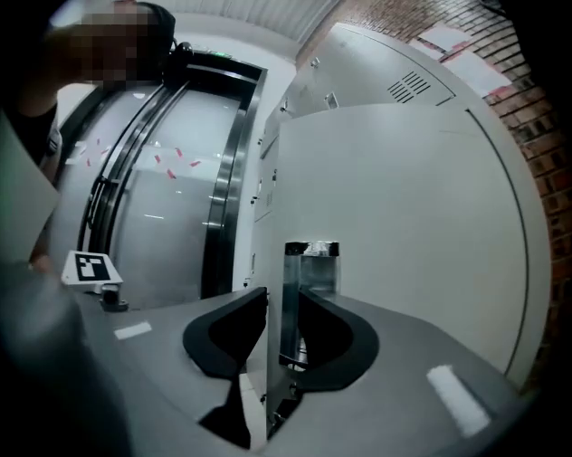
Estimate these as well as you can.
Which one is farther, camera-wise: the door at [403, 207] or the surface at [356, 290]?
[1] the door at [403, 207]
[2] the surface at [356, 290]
2
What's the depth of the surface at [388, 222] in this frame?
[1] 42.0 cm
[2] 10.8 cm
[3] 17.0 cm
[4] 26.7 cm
3
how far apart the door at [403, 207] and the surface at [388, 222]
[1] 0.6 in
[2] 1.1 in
2
